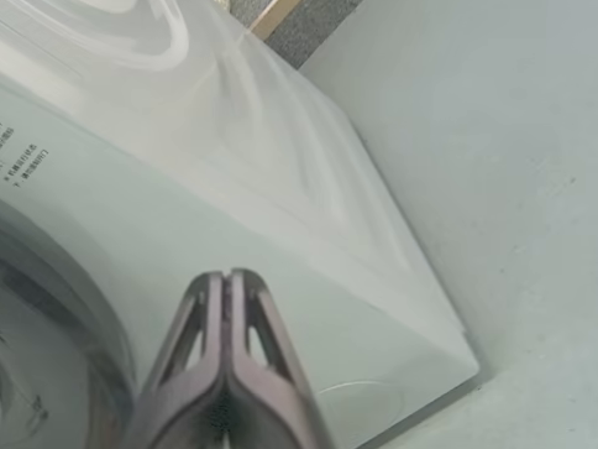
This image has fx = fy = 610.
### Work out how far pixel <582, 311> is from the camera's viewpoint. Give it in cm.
~53.1 cm

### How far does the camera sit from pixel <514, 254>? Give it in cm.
~59.9 cm

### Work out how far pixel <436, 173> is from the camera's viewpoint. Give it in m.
~0.712 m

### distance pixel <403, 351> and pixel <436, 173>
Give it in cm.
~28.4 cm

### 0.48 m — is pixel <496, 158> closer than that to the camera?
nope

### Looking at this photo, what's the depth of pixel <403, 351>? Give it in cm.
~48.7 cm

